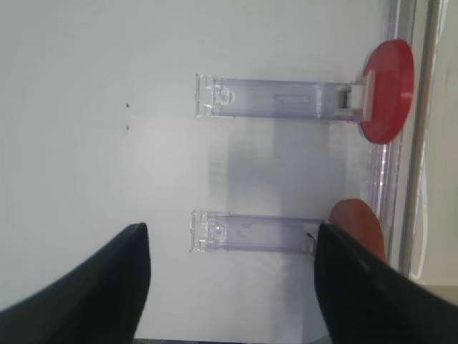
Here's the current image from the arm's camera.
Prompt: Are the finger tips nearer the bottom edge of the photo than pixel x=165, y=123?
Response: Yes.

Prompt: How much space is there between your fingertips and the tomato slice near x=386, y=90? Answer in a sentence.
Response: The gap from the gripper tips to the tomato slice near x=386, y=90 is around 19.6 cm.

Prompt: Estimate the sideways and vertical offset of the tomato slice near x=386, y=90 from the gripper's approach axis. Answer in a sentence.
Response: The in-plane displacement from the gripper axis to the tomato slice near x=386, y=90 amounts to 11.6 cm to the right and 2.0 cm up.

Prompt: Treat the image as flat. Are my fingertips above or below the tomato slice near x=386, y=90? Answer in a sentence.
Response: In the image, the fingertips are below the tomato slice near x=386, y=90.

